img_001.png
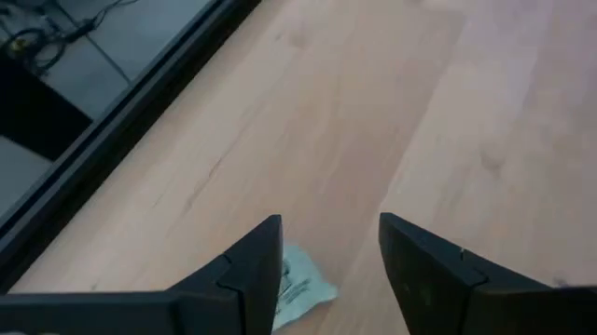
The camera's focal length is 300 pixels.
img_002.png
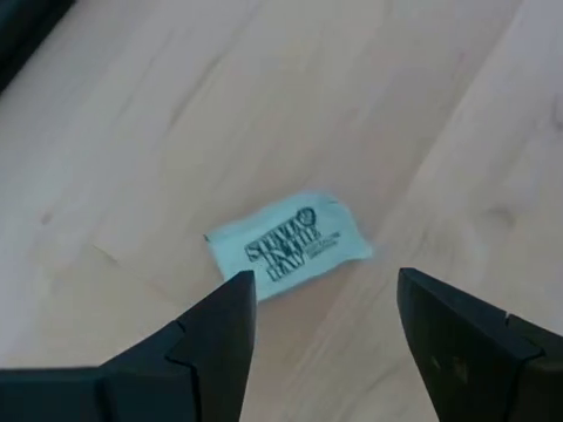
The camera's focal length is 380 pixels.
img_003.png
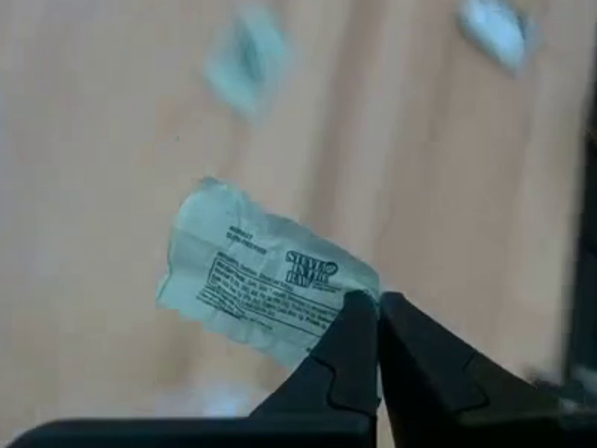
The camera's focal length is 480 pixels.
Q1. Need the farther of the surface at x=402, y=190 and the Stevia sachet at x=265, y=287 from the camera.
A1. surface at x=402, y=190

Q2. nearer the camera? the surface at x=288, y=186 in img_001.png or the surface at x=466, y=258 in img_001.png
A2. surface at x=466, y=258 in img_001.png

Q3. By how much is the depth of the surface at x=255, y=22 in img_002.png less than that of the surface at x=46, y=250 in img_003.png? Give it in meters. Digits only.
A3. 0.095

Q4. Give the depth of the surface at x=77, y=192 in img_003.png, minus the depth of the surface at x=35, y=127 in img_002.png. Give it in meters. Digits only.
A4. 0.108

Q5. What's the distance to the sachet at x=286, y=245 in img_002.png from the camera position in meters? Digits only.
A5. 0.144

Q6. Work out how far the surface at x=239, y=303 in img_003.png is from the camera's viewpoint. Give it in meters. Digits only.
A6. 0.110

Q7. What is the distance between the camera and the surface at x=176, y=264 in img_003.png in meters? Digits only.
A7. 0.117

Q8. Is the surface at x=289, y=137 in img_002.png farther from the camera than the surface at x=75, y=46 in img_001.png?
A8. No.

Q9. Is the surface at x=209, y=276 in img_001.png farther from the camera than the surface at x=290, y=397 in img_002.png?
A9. No.

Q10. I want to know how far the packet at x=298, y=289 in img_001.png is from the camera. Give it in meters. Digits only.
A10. 0.133

